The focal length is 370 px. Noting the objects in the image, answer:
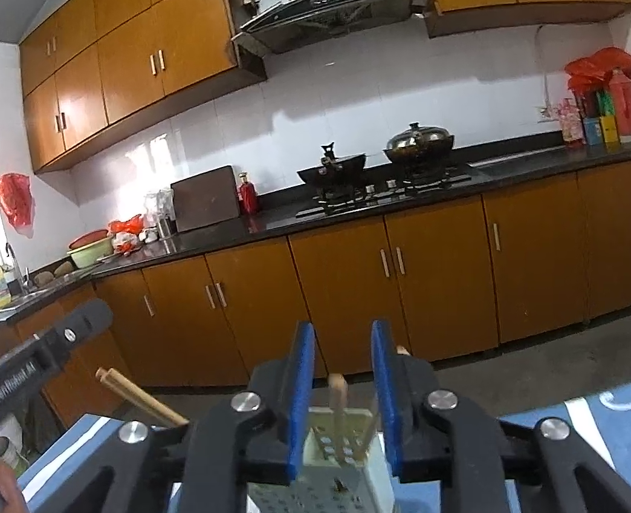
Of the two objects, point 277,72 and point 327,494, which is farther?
point 277,72

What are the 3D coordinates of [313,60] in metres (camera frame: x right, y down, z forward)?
(-0.021, -1.012, 1.744)

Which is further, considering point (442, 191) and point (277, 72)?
point (277, 72)

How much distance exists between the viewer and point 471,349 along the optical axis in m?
1.442

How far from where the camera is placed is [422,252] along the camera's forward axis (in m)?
1.351

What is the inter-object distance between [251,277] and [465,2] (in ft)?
4.879

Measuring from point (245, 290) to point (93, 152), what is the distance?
60.92 inches

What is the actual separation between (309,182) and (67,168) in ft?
6.087

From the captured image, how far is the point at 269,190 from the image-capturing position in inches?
77.84

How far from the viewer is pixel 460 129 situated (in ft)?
5.557

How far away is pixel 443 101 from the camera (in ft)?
5.489

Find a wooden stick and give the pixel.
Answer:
(338, 400)

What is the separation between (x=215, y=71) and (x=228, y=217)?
0.793 meters

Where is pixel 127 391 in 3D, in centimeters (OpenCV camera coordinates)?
(-13.3, 9.5, 22.5)

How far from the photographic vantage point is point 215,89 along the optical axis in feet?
5.590

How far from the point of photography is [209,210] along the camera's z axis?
2006 millimetres

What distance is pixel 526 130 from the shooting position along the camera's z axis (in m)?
1.615

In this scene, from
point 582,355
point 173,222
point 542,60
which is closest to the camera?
point 582,355
